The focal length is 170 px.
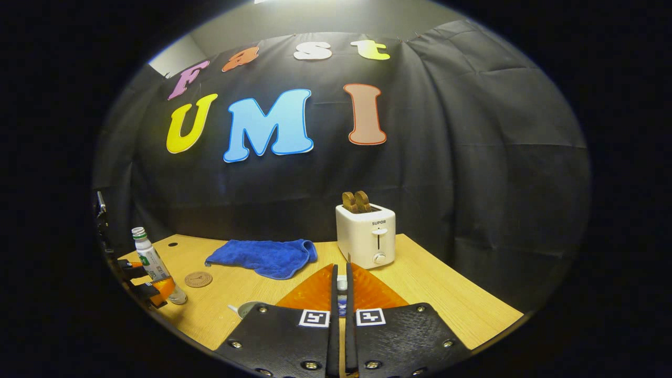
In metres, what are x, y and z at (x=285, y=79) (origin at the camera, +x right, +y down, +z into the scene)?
(-0.221, -0.559, 0.552)

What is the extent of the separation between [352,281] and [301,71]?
2.763ft

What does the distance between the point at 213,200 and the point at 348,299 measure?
0.703 metres

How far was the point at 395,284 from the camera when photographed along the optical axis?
1.037 ft

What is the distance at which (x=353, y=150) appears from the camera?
24.43 inches

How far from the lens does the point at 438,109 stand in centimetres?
51.3

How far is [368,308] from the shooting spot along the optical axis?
0.072 m

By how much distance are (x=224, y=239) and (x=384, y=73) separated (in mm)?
1164

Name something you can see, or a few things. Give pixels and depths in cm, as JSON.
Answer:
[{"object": "teapot lid", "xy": [341, 284], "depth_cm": 10.2}, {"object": "white toaster", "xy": [365, 235], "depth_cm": 38.2}, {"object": "blue towel", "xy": [261, 256], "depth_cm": 44.2}]

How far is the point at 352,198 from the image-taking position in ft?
1.560

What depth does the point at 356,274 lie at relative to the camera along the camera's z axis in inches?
4.54

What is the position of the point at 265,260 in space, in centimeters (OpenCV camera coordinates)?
(-20.9, 22.6, 42.8)

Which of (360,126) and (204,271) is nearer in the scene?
(204,271)

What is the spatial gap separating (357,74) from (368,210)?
2.260 ft

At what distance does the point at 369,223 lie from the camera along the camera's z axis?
0.379 metres

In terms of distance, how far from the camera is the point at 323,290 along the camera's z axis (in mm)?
94

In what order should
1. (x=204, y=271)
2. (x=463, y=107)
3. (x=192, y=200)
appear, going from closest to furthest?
(x=204, y=271)
(x=463, y=107)
(x=192, y=200)

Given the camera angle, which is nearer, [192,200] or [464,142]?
[464,142]
